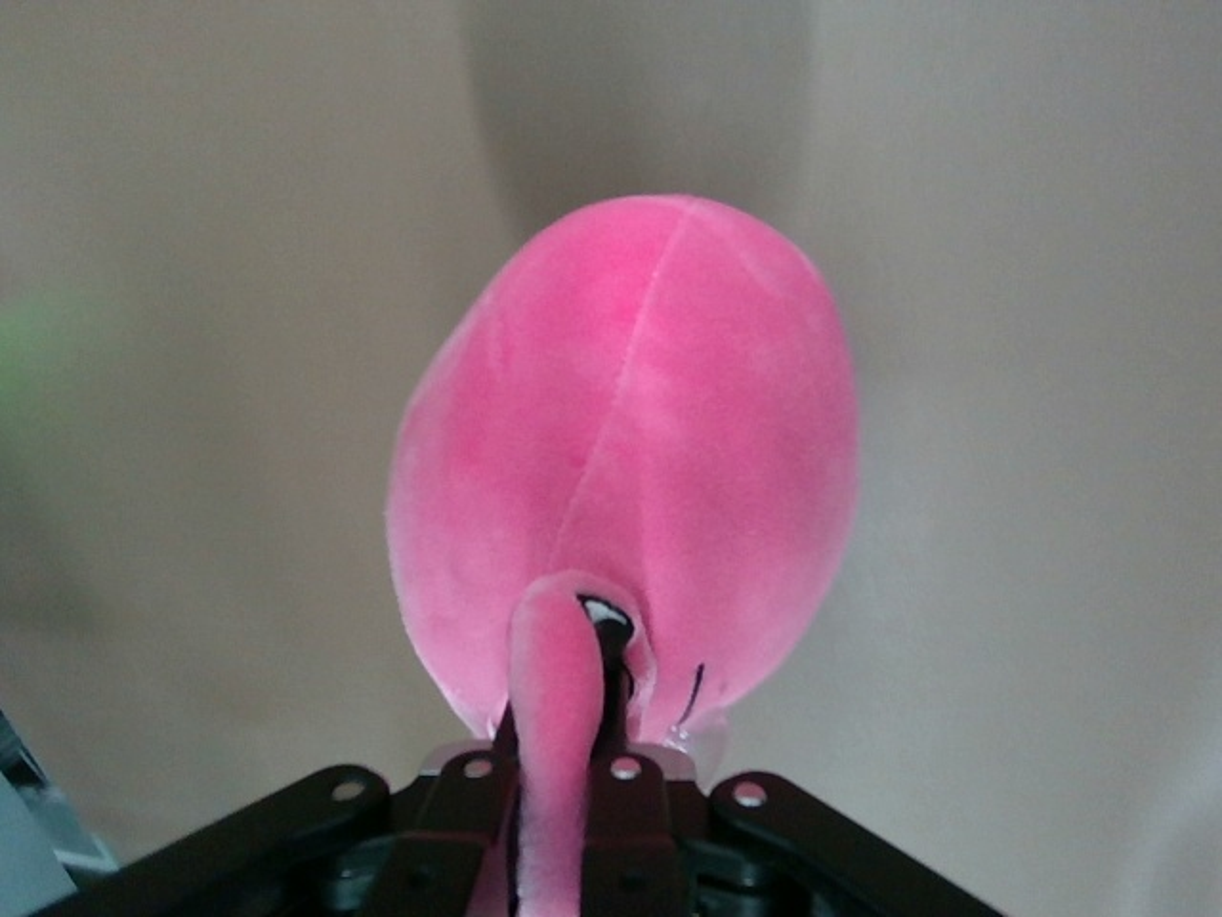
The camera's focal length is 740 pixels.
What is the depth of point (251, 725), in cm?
67.9
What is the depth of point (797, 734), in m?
0.516
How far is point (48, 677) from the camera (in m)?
0.728
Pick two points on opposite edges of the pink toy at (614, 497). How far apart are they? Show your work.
Physical size: about 14.5 cm
Edges: (448, 701), (807, 262)
Size in the image = sqrt((807 - 448)^2 + (701 - 262)^2) = 567 px
